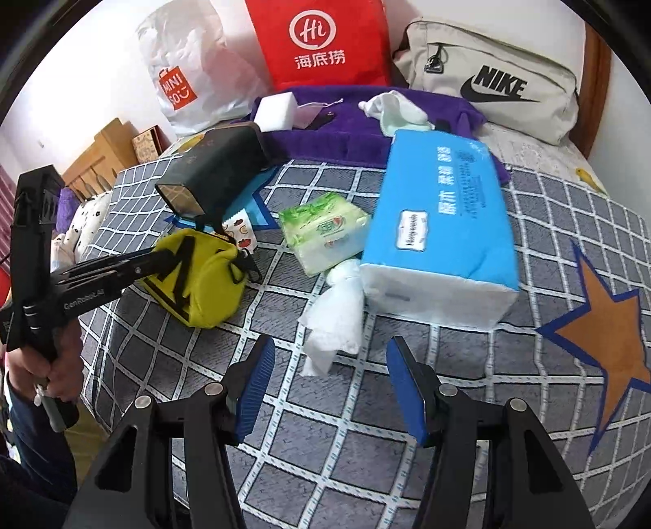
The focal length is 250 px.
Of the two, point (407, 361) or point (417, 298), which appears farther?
point (417, 298)

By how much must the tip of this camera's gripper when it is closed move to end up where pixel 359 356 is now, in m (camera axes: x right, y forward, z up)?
(0.017, 0.022, -0.014)

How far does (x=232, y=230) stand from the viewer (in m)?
0.224

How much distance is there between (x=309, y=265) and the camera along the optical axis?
0.160 metres

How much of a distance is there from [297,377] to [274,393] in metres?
0.019

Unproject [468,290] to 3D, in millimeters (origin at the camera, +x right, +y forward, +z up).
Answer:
(70, 113, -7)

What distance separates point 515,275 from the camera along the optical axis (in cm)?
10.4

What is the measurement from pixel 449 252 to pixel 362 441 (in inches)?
4.57

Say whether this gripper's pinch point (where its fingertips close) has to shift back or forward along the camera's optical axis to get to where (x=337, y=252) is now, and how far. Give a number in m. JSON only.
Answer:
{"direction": "forward", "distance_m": 0.028}

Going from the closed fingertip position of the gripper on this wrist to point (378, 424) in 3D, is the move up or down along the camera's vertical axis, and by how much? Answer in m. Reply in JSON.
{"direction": "down", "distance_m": 0.050}

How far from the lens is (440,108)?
30.0 cm

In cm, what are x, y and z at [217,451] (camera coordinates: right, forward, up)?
(-2.9, 4.8, -4.5)

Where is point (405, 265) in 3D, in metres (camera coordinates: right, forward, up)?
(0.036, 0.117, 0.005)

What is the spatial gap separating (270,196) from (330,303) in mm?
158

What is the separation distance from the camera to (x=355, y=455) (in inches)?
4.63

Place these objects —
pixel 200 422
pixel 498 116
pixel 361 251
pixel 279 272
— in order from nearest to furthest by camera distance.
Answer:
pixel 200 422 < pixel 361 251 < pixel 279 272 < pixel 498 116

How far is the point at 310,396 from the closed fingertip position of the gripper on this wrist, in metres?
0.043

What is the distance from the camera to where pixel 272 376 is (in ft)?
0.506

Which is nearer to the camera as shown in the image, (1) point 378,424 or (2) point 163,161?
(1) point 378,424

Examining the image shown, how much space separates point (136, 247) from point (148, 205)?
97 mm

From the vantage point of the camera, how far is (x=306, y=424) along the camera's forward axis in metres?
0.135

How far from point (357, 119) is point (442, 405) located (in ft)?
1.228

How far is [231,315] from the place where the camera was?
178 millimetres

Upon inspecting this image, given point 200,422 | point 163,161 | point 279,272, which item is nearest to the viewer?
point 200,422

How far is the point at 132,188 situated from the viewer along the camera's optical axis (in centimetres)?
36.2

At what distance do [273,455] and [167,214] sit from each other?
306 mm
